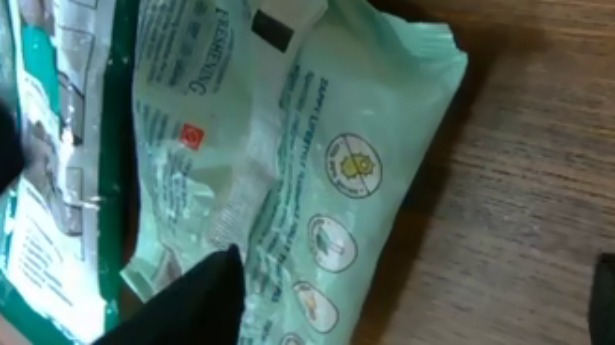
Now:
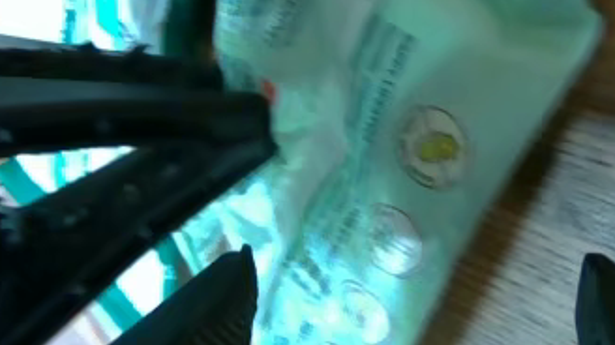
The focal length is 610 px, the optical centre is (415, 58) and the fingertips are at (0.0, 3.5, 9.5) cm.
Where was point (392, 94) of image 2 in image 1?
[318, 127]
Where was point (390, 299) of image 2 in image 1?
[333, 292]
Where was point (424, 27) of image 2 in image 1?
[335, 71]
